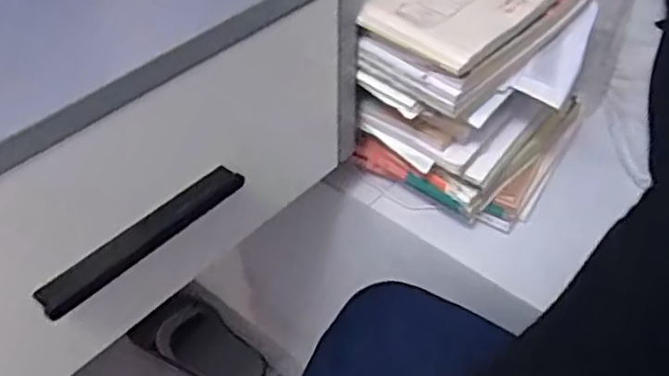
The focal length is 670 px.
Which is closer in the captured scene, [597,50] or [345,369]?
[345,369]

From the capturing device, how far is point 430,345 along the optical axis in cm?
49.8

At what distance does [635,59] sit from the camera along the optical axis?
0.696 metres

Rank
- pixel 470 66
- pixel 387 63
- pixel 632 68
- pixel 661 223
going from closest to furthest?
pixel 470 66, pixel 387 63, pixel 661 223, pixel 632 68

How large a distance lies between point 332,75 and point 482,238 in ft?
0.700

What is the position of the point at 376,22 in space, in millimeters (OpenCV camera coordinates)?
(32, -123, 493)

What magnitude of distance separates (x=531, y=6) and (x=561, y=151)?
197 millimetres

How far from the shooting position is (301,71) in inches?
20.61

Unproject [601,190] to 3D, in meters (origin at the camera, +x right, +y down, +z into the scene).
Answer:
(0.263, 0.003, 0.650)

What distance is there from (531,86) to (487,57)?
0.229 ft

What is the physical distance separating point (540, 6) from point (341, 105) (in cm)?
17.7

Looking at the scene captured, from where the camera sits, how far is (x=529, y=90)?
1.737ft

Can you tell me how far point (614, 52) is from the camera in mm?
706

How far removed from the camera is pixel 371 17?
0.497 meters

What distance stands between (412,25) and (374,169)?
0.635 ft

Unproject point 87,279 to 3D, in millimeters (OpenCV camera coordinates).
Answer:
(-144, 53, 410)

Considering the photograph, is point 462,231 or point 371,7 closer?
point 371,7

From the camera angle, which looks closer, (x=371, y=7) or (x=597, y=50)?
(x=371, y=7)

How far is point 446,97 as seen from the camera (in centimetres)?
48.9

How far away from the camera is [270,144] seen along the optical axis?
56.1 centimetres

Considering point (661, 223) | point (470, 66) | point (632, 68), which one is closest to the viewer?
point (470, 66)

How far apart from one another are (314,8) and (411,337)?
0.823ft

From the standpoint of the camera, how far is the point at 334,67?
1.715 ft
